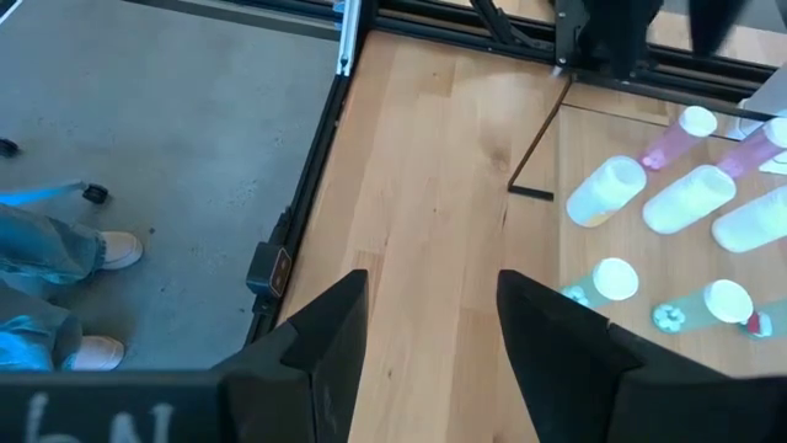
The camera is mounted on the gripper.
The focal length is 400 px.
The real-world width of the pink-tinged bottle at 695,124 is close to 2.6 cm.
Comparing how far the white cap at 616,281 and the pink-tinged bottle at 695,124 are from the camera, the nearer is the white cap.
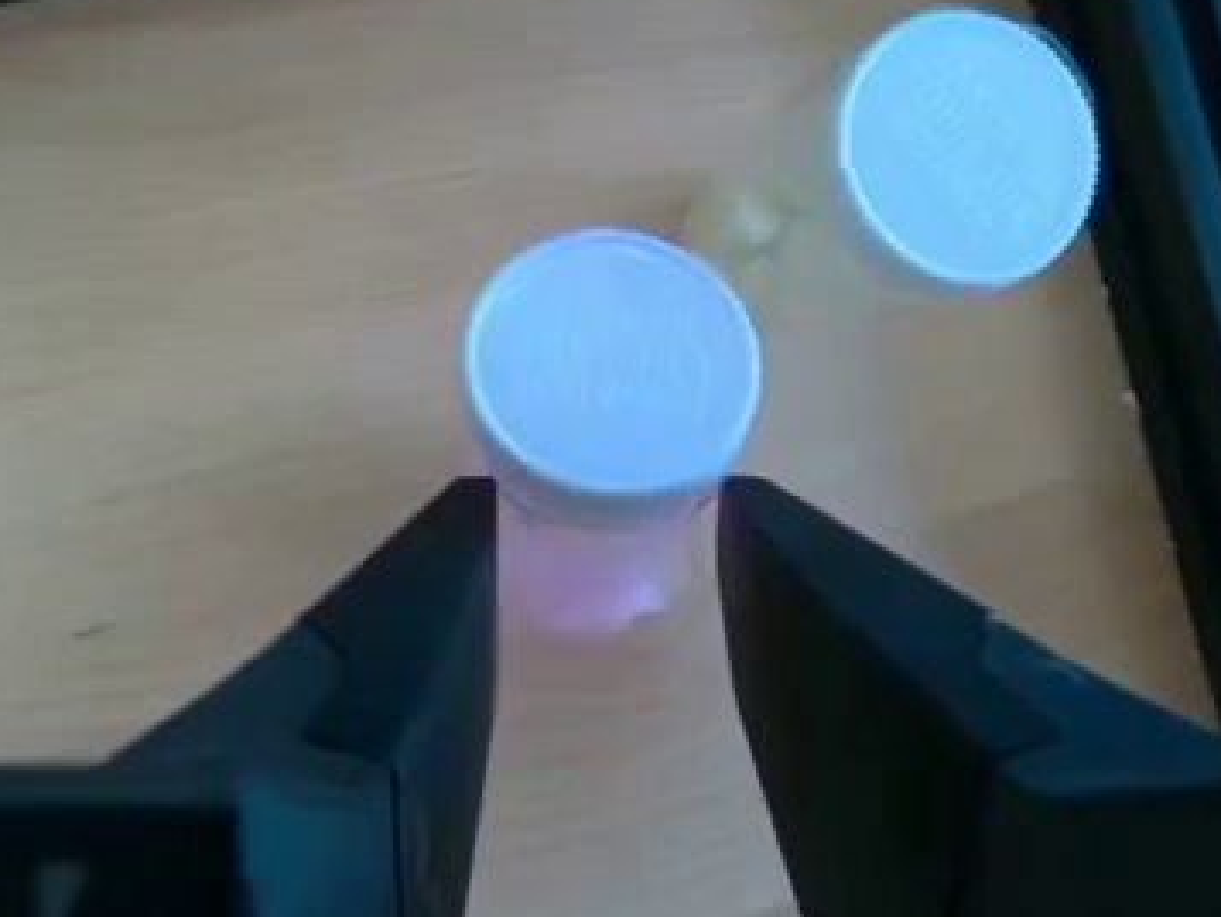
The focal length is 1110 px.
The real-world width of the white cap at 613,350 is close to 2.6 cm.
